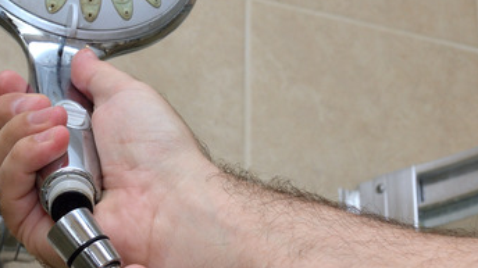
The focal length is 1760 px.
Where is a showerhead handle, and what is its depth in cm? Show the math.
Position in the image: (81, 145)
Edge pixels: (52, 42), (77, 207)
Span in pixels = sqrt((77 - 52)**2 + (207 - 42)**2) = 167 px
Actual span ~ 9.6 cm
Distance = focal length * actual span / span in pixels = 1760 * 9.6 / 167 = 101.2 cm
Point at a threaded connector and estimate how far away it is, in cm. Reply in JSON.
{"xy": [86, 250], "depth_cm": 91.6}
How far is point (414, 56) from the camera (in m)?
1.491
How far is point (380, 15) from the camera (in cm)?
150.1
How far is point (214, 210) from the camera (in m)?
1.076
